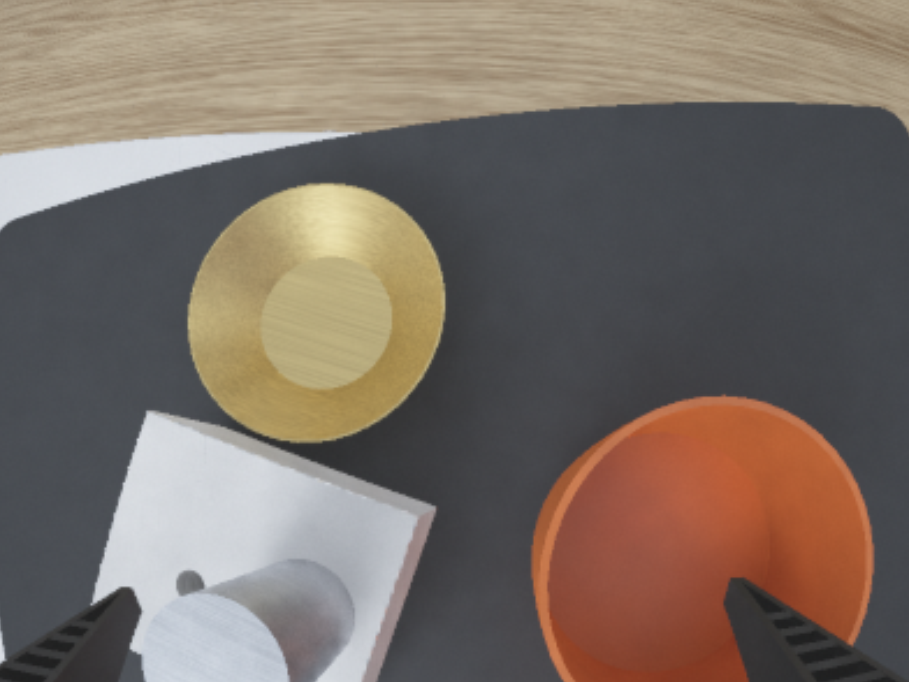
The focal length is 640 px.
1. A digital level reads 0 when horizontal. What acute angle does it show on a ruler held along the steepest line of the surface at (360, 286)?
0 deg.
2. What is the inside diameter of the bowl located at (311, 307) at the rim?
0.106 m.
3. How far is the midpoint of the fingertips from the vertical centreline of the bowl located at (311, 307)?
0.108 m.
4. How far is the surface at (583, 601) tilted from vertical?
90 deg.
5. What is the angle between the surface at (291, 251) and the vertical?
45 deg.
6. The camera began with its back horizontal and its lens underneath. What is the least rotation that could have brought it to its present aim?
13 deg.
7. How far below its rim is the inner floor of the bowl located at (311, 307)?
0.024 m.
